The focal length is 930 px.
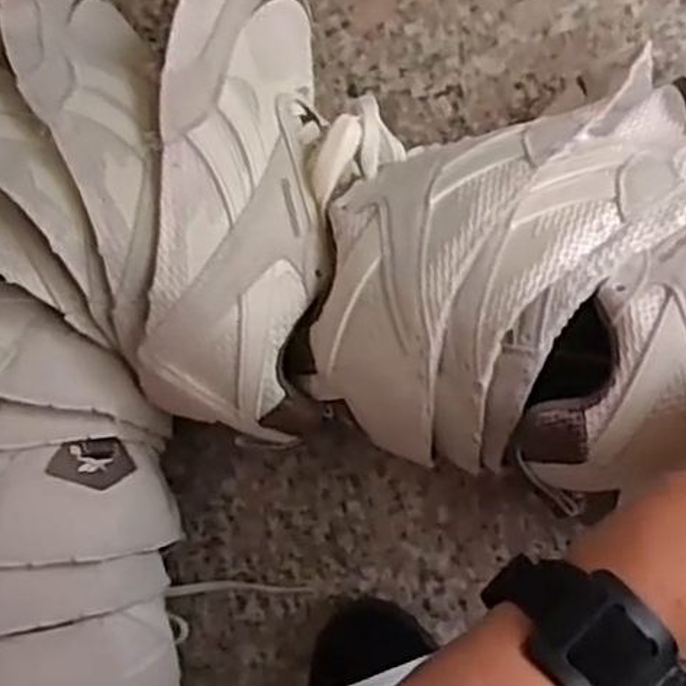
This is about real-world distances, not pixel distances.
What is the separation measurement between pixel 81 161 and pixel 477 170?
171mm

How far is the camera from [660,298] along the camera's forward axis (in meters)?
0.38

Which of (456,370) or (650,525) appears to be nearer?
(650,525)

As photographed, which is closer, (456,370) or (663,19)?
(456,370)

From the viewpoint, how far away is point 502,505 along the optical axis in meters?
0.51

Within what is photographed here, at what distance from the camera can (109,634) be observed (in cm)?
43.4

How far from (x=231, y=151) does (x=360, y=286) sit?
8.6 centimetres

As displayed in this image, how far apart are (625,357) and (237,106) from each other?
0.21m

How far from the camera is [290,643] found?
0.53 meters

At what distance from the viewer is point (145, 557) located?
472 mm

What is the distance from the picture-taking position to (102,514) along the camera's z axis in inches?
16.94

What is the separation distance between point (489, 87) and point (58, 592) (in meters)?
0.34

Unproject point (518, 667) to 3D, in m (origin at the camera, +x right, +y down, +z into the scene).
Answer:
(0.051, 0.094, 0.266)

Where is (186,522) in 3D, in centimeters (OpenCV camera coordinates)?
(-9.0, 10.3, 53.4)

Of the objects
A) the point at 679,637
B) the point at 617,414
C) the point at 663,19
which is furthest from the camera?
the point at 663,19

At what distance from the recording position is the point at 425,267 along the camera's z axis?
15.20 inches

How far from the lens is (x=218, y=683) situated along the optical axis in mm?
538

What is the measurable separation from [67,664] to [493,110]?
0.36 metres

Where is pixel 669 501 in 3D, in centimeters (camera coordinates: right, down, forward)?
(10.4, 5.1, 29.4)

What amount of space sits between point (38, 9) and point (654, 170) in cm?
30.6

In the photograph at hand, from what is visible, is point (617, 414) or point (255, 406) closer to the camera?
point (617, 414)

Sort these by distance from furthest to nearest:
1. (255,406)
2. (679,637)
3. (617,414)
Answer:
(255,406) > (617,414) > (679,637)

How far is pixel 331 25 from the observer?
53.5 cm
